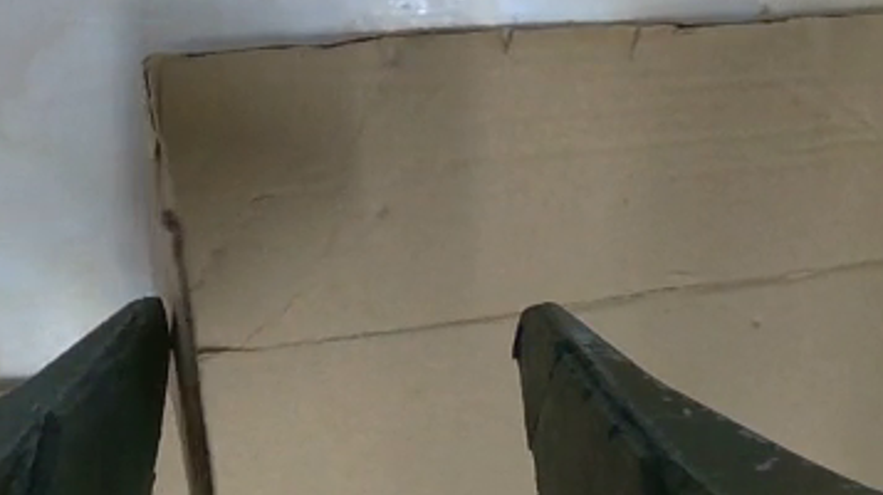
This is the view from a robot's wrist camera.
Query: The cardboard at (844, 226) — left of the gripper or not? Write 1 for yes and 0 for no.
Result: 0
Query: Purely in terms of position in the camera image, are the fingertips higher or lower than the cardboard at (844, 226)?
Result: In the camera image, the fingertips appear lower than the cardboard at (844, 226).
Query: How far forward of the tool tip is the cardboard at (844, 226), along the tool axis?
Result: 58 mm or so.
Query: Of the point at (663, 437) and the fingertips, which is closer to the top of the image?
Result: The fingertips are closer to the top edge than the point at (663, 437).
